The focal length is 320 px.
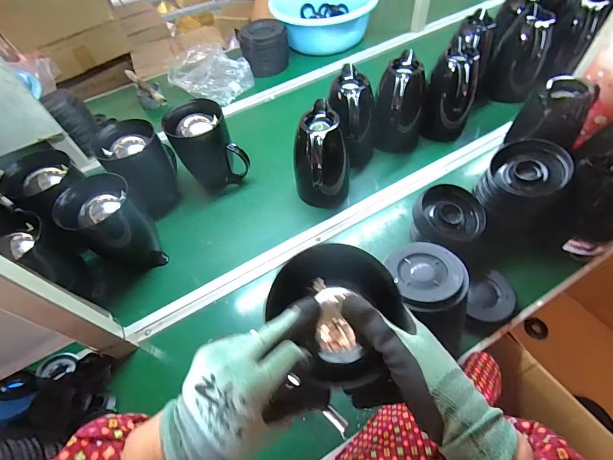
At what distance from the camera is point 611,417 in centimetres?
78.9

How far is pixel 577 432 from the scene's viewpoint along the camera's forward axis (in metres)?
0.521

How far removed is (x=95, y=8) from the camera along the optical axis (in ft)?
4.474

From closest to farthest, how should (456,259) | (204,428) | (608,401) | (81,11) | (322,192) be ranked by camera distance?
1. (204,428)
2. (456,259)
3. (322,192)
4. (608,401)
5. (81,11)

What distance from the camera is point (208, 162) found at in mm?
764

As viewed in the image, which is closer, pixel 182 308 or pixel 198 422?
pixel 198 422

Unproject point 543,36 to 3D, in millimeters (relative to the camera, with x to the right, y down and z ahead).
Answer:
(576, -471, 785)

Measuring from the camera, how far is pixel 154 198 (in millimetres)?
752

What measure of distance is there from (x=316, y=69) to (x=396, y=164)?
0.541 metres

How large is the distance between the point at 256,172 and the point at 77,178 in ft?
1.237

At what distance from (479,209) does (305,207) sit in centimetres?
37.5

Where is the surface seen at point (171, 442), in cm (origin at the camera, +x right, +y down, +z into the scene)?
(-10.3, 16.2, 24.5)

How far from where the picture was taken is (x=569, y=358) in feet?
2.887

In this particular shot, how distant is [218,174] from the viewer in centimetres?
79.6

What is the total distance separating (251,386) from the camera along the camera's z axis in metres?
0.232

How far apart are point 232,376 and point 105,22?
5.768 feet

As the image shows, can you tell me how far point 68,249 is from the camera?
665 mm

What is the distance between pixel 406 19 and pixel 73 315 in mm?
1338

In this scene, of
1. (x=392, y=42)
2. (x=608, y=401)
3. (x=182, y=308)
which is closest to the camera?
(x=182, y=308)

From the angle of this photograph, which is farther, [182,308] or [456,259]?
[182,308]

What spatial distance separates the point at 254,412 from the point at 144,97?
3.580 feet

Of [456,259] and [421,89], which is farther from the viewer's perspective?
[421,89]

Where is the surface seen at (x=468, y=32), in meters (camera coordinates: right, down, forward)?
(0.411, -0.500, 0.816)
